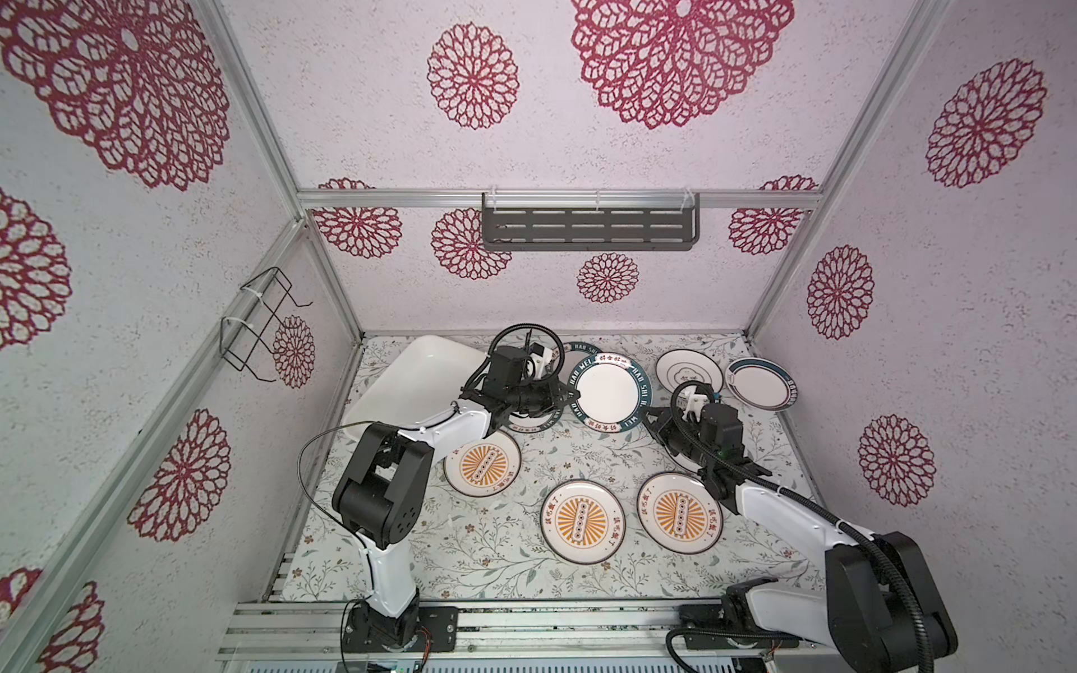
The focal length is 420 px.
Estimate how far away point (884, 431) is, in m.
0.823
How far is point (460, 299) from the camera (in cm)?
119.1
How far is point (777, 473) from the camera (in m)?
0.957
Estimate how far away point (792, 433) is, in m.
1.081
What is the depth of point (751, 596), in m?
0.642
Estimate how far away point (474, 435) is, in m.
0.669
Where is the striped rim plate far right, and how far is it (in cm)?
(762, 385), 111.9 cm
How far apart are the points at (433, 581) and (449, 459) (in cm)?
25.9
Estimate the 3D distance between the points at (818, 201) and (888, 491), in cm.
64.2
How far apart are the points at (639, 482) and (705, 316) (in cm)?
59.1
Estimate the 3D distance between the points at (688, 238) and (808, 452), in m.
0.612
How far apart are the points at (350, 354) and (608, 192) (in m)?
0.868
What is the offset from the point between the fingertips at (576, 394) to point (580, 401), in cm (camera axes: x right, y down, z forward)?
0.6, 1.4, -1.1
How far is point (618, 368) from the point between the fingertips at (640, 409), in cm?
10.1
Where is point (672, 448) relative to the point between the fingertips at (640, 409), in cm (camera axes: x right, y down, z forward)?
4.0, 6.7, -8.5
